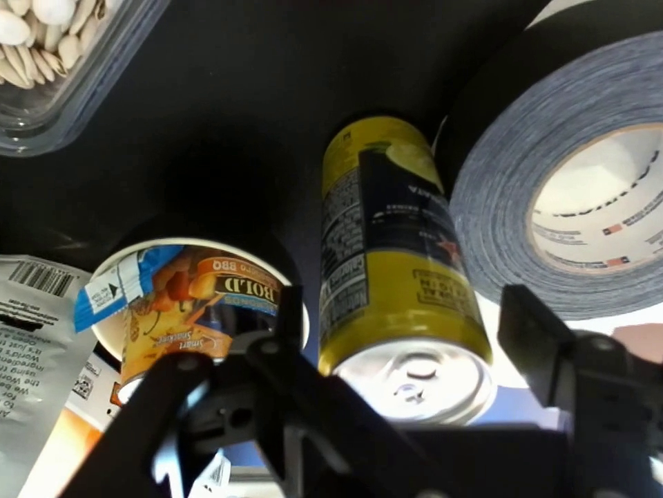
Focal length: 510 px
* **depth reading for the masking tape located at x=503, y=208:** 238 millimeters
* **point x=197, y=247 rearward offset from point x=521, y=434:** 149 millimeters
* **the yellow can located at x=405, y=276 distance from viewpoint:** 160 millimeters
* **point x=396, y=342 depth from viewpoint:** 143 millimeters
